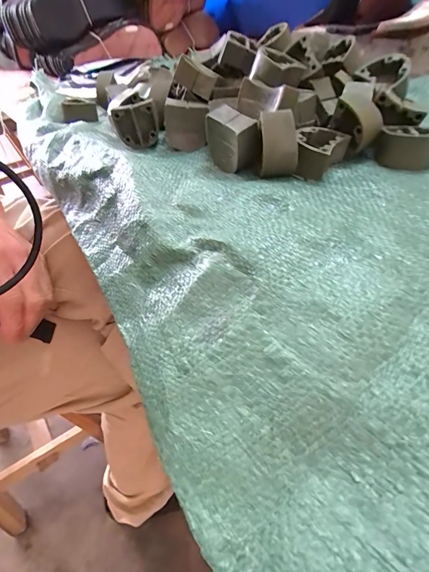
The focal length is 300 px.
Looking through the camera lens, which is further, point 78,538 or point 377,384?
point 78,538

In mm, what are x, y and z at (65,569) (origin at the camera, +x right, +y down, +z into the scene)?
(-310, 592, 616)

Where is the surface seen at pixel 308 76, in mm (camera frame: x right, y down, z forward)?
(88, -196, 276)

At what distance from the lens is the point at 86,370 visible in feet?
1.264

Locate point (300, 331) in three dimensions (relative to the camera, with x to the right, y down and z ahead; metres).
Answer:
(0.039, 0.021, 0.135)

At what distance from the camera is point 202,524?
0.106 meters

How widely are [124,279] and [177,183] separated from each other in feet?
0.293

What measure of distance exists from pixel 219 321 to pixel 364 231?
10.4 centimetres

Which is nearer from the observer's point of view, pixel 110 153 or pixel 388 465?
pixel 388 465

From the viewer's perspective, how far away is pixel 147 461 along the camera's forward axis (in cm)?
48.0

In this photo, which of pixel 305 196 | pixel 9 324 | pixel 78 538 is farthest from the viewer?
pixel 78 538

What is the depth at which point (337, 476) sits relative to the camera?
10.6 centimetres

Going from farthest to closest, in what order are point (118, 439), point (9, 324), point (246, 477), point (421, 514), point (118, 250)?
point (118, 439), point (9, 324), point (118, 250), point (246, 477), point (421, 514)

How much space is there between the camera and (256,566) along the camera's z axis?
0.094 metres

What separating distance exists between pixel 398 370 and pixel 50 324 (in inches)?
14.12

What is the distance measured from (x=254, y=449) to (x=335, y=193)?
0.179 meters

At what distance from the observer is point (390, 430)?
0.348 ft

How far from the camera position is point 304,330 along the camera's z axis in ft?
0.443

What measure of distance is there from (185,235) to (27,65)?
2.771 feet

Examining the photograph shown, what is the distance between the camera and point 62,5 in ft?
1.911

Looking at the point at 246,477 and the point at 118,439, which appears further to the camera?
the point at 118,439

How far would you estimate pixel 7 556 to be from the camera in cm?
63.2

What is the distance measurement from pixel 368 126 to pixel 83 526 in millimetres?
890
